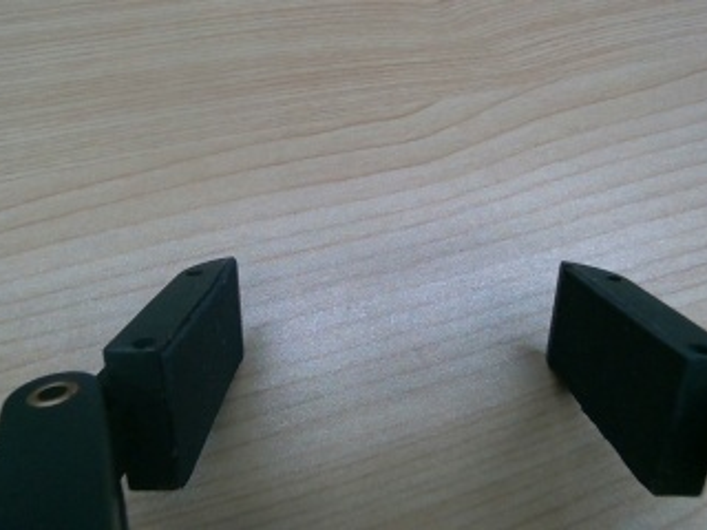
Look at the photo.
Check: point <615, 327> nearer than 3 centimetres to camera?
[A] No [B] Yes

A

